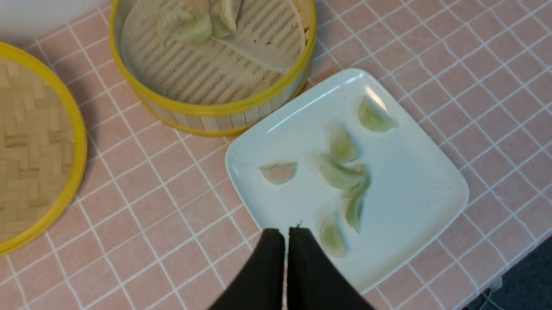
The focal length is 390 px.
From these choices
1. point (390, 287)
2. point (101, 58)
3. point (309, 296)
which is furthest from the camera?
point (101, 58)

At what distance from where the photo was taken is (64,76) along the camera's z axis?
54.0cm

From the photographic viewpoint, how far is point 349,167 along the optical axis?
1.624 ft

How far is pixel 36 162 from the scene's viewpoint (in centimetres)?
48.5

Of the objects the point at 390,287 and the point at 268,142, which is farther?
the point at 268,142

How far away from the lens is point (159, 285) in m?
0.45

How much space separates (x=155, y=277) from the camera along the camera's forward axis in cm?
45.2

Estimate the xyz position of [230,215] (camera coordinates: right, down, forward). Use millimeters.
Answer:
(-58, 68, 477)

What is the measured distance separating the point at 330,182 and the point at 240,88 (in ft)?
0.55

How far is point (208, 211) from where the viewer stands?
47.8cm

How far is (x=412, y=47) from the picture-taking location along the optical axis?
1.837 feet

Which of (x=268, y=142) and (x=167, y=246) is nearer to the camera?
(x=167, y=246)

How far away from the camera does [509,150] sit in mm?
509

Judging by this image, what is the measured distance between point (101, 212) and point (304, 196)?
0.25 meters

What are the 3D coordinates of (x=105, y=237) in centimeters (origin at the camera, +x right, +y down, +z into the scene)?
(-20.6, 9.2, 46.8)

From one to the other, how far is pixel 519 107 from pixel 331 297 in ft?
1.84

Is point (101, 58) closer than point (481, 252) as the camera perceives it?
No

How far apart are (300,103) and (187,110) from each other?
0.15 metres

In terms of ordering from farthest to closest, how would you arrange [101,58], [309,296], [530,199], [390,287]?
[101,58], [530,199], [390,287], [309,296]

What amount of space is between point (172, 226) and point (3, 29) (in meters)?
0.36

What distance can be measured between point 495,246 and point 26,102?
60.1 centimetres

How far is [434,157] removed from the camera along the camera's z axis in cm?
49.1

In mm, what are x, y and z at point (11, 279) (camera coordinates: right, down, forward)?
(-307, 139, 450)
